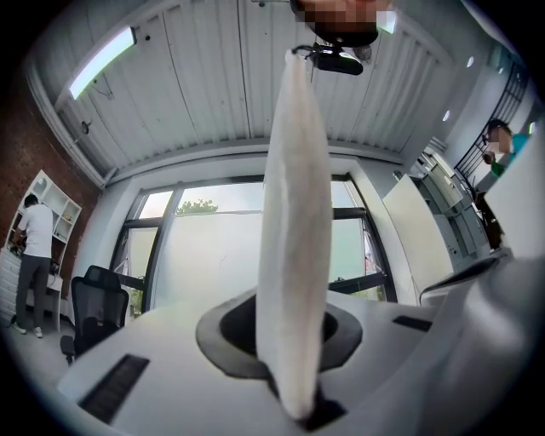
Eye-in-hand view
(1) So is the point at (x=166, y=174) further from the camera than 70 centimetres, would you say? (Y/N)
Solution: Y
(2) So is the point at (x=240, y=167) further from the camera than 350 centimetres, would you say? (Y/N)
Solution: N
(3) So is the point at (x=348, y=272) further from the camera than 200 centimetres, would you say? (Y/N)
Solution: N
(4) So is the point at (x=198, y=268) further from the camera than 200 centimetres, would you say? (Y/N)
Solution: N
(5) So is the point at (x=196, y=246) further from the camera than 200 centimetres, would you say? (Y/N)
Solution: N
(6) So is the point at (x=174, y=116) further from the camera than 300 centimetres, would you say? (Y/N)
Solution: N
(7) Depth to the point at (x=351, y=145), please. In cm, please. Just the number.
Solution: 154
